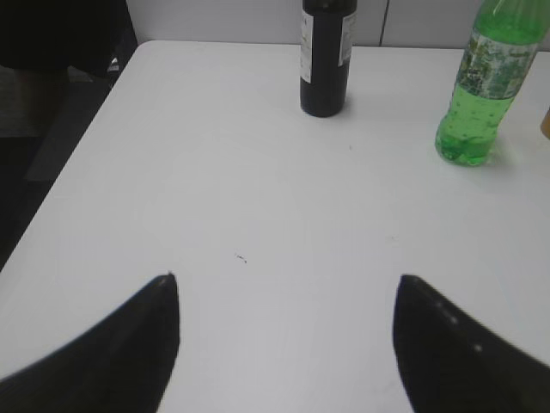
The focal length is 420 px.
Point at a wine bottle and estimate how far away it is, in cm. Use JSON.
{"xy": [327, 19], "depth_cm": 43.2}
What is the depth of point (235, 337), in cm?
33.3
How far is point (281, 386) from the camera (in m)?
0.310
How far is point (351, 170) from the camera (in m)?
0.466
